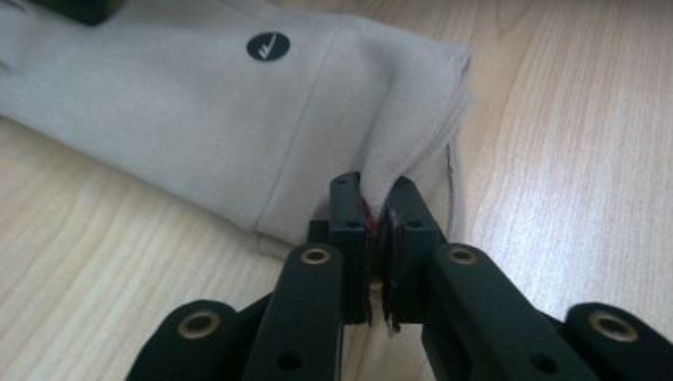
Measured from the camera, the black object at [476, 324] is 0.063 m away.
